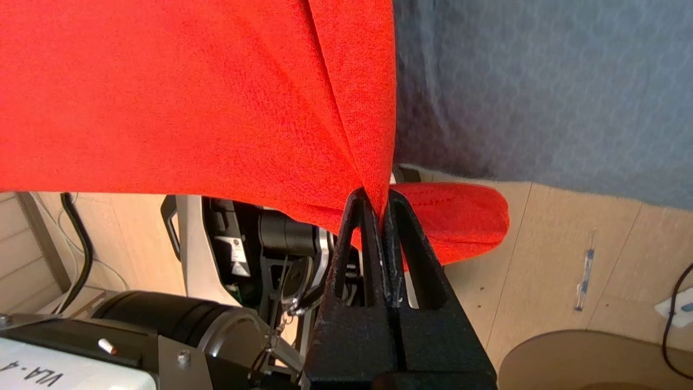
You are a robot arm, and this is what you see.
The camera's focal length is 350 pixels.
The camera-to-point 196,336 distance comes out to 35 centimeters.
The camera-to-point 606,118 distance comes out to 14 centimeters.
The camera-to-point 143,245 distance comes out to 122 centimeters.
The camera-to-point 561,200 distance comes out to 67 centimeters.
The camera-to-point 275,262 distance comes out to 71 centimeters.
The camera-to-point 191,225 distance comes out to 72 centimeters.
